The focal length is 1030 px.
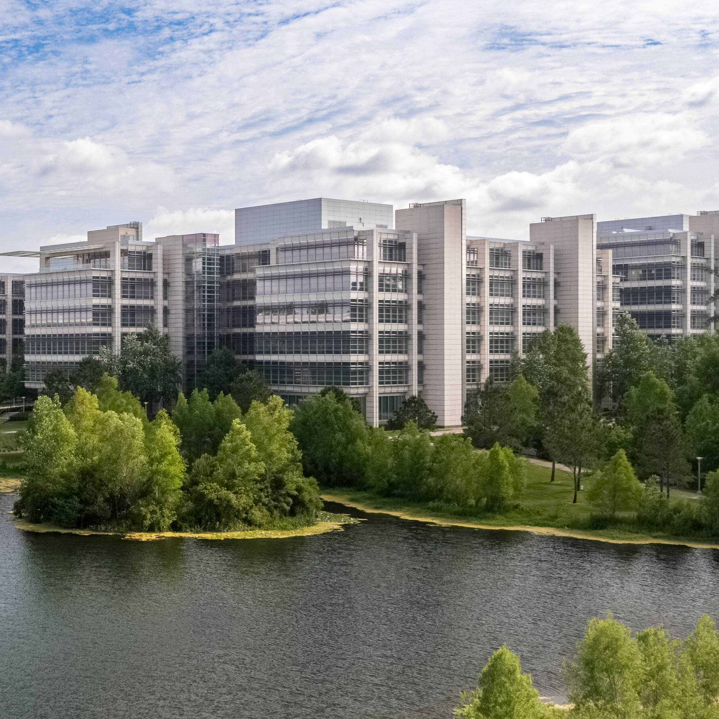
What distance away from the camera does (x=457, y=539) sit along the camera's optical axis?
7234 cm

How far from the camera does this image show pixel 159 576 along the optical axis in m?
61.2

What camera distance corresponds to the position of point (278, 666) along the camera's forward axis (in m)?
46.4

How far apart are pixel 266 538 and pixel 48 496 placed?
17.0 m

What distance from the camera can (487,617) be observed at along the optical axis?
2115 inches

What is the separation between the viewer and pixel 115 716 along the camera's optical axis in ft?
133

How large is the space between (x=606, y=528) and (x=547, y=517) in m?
5.20

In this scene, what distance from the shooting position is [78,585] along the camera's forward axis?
2313 inches

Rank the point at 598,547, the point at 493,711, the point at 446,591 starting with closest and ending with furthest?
the point at 493,711
the point at 446,591
the point at 598,547

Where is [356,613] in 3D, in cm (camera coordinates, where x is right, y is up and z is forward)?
(-17, -1334, 5428)

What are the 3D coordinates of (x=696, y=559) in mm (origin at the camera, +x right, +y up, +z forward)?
(21567, -12815, 66109)

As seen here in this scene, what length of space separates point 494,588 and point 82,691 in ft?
82.6

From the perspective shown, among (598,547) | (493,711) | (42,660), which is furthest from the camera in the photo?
(598,547)

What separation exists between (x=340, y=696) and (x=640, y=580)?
81.9 ft

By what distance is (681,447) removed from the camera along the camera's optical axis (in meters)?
79.7

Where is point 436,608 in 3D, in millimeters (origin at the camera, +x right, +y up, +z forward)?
(4145, -13343, 55437)

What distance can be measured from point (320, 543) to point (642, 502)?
77.4 ft

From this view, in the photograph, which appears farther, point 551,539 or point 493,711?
point 551,539

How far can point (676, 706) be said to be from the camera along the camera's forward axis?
34.1 m

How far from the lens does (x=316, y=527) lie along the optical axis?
76521mm

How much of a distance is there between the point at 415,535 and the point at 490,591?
617 inches

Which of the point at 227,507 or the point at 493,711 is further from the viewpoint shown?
the point at 227,507

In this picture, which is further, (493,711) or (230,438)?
(230,438)
